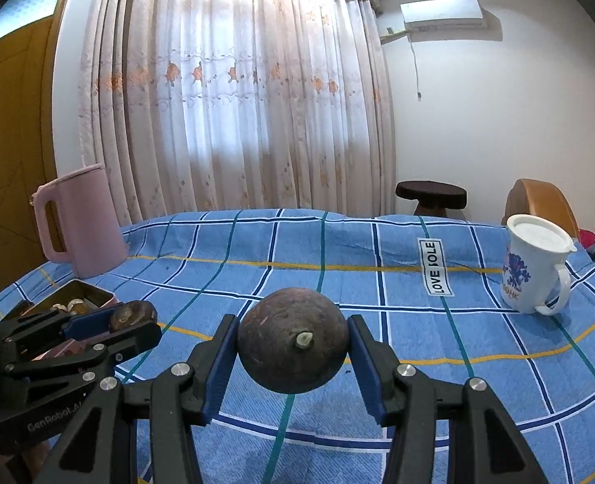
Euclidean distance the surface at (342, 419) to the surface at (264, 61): 157.3 centimeters.
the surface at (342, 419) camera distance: 14.4 centimeters.
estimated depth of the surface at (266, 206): 146.8 centimeters.
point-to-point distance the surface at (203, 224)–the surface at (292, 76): 131.2 centimeters.
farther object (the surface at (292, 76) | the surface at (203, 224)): The surface at (292, 76).
